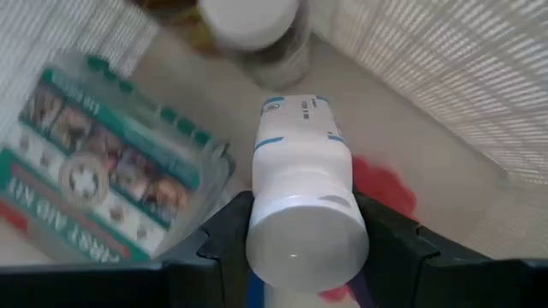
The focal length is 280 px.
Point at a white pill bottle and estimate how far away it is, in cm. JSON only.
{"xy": [301, 205], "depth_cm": 7.8}
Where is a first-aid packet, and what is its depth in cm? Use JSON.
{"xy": [102, 171], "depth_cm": 18.0}
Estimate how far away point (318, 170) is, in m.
0.094
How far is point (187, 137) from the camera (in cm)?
18.3
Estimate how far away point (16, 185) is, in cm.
19.0
